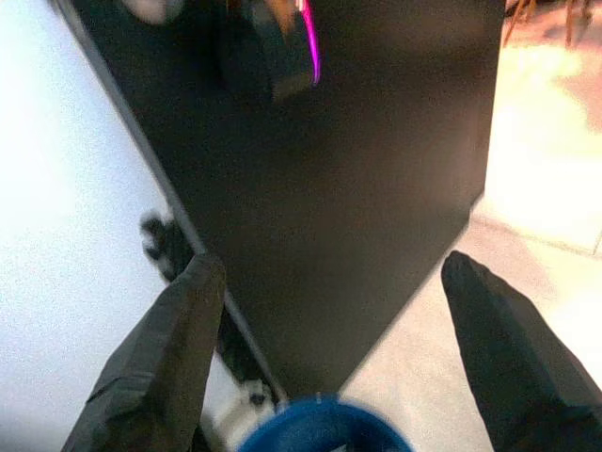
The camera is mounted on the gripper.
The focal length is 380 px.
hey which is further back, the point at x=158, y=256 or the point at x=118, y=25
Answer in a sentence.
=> Of the point at x=158, y=256 and the point at x=118, y=25, the one farther from the camera is the point at x=158, y=256.
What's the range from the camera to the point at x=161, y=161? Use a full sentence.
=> The distance between the camera and the point at x=161, y=161 comes out to 0.383 m.
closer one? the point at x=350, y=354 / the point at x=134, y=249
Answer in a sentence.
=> Between the point at x=350, y=354 and the point at x=134, y=249, the one more in the foreground is the point at x=134, y=249.
